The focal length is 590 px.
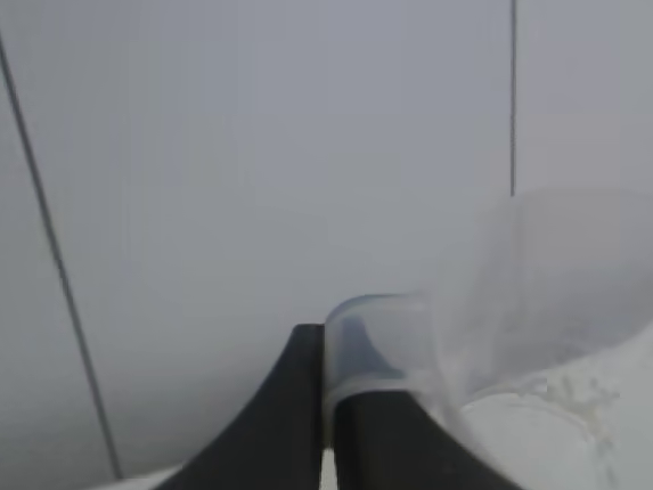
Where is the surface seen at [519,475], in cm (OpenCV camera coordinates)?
(12.1, 14.5, 37.6)

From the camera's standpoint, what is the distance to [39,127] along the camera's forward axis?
15.04 inches

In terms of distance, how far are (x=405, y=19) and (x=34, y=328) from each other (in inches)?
13.94

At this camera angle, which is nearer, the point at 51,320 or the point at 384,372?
the point at 384,372

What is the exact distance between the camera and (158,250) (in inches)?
17.63

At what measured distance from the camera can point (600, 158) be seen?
52.6 cm

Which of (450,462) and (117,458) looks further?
(117,458)

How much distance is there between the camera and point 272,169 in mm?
450

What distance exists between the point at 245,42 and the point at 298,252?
0.560 ft

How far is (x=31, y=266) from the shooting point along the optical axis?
16.71 inches

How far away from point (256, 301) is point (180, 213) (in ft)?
0.326

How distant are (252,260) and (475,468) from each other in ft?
1.348

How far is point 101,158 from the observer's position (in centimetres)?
40.7

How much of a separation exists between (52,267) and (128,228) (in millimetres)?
59

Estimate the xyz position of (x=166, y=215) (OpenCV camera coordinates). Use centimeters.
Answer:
(-11.8, -2.2, 44.0)

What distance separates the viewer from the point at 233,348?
1.640ft

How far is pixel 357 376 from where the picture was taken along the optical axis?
96 mm

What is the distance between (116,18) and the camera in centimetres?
36.4

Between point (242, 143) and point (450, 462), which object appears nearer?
point (450, 462)

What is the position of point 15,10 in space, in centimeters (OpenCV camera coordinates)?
(-18.2, -13.8, 34.7)
